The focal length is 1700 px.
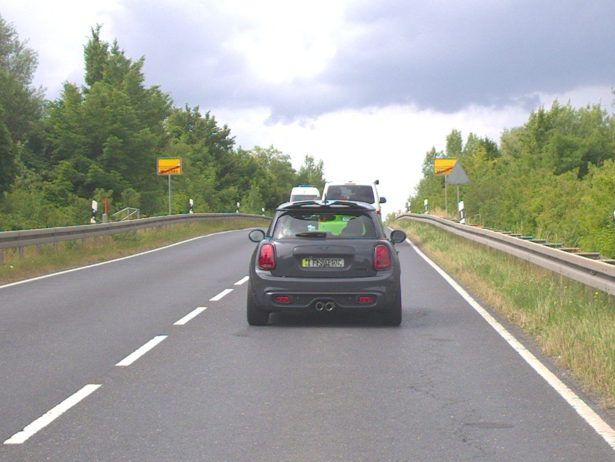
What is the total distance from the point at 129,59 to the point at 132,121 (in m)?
3.99

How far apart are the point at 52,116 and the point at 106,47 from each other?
4.10 meters

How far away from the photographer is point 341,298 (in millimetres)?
18278

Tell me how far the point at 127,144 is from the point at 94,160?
209 cm

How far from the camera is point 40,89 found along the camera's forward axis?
251ft

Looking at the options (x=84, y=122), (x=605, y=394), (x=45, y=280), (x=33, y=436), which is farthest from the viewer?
(x=84, y=122)

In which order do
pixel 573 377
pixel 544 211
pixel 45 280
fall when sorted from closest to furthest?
pixel 573 377
pixel 45 280
pixel 544 211

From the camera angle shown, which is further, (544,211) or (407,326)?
(544,211)

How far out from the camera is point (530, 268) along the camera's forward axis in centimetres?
2810

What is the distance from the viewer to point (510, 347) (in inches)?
655

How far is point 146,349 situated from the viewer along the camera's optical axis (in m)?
16.1

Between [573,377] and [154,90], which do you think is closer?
[573,377]

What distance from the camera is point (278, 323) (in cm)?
1867

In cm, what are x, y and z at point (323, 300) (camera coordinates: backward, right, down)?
(-1828, 17, 74)

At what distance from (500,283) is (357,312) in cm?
774

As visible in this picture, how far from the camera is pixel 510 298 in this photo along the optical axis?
22.7 meters

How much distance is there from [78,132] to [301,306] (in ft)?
184

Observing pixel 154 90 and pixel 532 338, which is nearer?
pixel 532 338

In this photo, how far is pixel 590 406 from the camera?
12.0m

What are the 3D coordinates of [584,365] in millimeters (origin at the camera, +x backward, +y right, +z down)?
(-14339, 2345, 1134)

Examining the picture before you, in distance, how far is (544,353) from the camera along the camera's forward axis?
1592 centimetres

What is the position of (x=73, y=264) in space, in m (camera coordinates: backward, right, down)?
(-33.49, -4.60, 0.65)

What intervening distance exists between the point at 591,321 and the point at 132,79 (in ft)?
196
